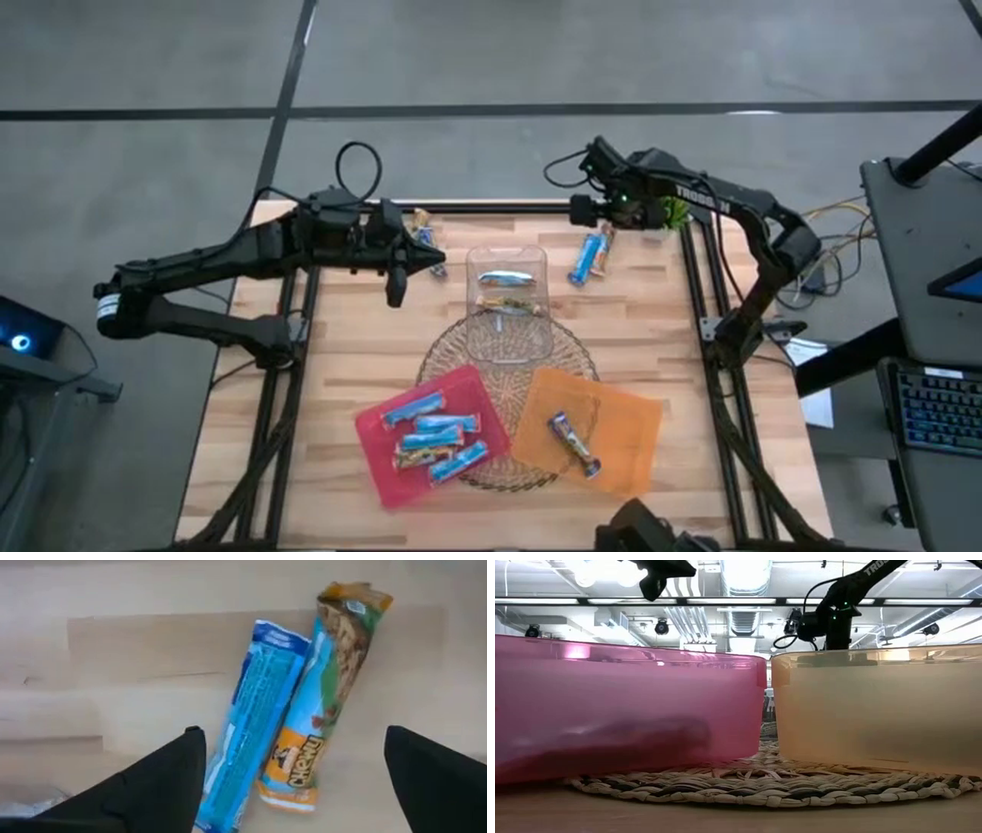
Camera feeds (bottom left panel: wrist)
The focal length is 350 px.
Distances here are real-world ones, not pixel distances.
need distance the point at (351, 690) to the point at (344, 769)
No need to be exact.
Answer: 49mm
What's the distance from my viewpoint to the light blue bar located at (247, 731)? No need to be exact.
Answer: 193mm
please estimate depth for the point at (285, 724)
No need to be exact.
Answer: 189mm
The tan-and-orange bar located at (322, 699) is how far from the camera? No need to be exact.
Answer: 178mm
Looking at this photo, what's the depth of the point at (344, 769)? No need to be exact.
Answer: 209mm
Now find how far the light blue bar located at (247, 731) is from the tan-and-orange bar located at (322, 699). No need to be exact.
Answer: 45mm
